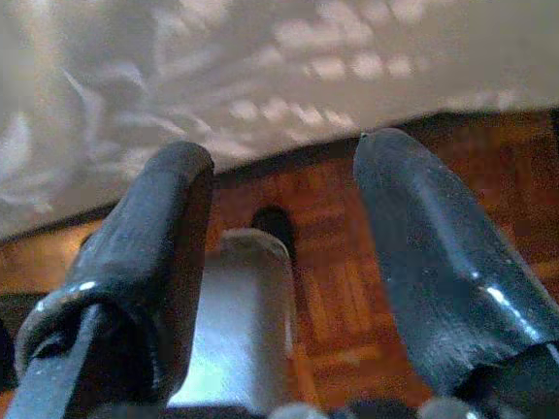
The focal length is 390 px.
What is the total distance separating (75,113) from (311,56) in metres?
0.106

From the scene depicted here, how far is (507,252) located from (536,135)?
2.265ft

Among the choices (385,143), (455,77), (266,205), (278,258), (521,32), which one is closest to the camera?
(385,143)

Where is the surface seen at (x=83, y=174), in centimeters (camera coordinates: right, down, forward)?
(-11.6, -2.1, 22.7)

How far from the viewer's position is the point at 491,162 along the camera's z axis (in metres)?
0.631

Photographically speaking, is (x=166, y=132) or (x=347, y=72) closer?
(x=347, y=72)

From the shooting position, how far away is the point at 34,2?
0.122 meters

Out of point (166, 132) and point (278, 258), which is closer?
point (166, 132)

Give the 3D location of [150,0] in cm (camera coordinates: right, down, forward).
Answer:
(-4.3, -7.0, 12.7)

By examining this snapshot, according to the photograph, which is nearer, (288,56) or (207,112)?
(288,56)

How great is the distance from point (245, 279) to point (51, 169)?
11.2cm

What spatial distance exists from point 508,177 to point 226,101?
23.32 inches

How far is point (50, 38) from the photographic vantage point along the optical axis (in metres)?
0.132

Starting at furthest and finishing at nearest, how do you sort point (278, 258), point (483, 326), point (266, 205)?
point (266, 205) > point (278, 258) > point (483, 326)

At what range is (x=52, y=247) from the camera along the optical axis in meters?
0.697

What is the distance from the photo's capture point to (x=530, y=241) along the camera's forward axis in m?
0.644

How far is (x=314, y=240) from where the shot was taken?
2.130ft

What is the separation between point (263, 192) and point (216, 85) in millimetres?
460

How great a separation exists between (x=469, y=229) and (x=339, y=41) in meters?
0.126

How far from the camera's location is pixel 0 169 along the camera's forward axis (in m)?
0.182

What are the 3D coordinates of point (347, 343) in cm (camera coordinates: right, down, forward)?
(11.5, 23.0, 66.5)

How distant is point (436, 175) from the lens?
2.74 inches

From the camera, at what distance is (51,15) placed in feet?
0.413
